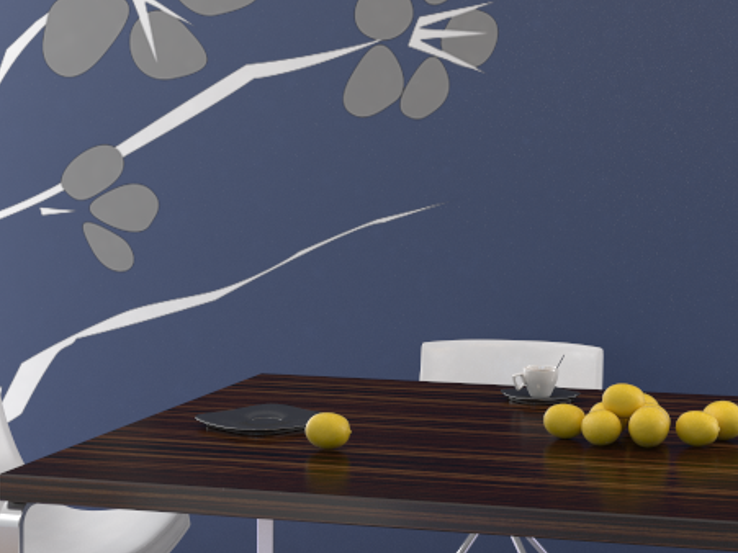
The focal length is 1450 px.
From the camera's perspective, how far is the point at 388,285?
453cm

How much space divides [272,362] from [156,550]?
1.44 metres

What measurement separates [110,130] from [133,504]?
2478 mm

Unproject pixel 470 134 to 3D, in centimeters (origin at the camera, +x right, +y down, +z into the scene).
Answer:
(31, -43, 441)

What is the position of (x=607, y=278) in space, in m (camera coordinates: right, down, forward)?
(0.71, 0.01, 4.31)

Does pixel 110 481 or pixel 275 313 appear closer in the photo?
pixel 110 481

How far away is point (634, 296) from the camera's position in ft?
14.1

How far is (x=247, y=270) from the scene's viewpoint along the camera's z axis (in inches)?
184

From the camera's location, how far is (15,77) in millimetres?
4885

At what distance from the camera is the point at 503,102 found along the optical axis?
4368mm

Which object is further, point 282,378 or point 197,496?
point 282,378

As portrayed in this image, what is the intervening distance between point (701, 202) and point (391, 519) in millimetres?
2151

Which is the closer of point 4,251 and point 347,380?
point 347,380

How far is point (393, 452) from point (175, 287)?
7.13 ft

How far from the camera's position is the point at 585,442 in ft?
9.12

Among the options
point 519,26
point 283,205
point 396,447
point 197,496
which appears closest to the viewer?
point 197,496

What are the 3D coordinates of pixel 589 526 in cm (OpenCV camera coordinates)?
(34, 39, 226)

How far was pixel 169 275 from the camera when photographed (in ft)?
15.7

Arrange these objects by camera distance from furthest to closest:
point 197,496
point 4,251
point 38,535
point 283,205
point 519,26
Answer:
point 4,251 → point 283,205 → point 519,26 → point 38,535 → point 197,496

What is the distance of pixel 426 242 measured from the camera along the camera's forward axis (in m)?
4.48

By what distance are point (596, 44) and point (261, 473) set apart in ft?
7.11

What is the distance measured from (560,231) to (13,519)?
218cm

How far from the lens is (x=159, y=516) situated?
11.1ft
